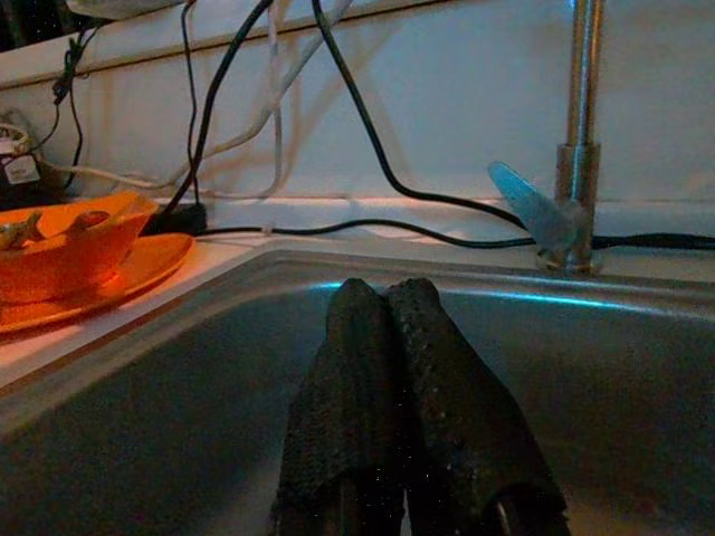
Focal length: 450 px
### Estimate depth: the point at 120,414. I need it in inches. No need to be exact.
11

### Where along the depth axis is the point at 275,341, counting from the camera, in inches? No need to be exact.
14

### how far the point at 265,346 from the point at 120,414
I need it in inches. No need to be exact.
4

### From where this photo was taken, how far away is the point at 423,152, in inches? No need to be exact.
15

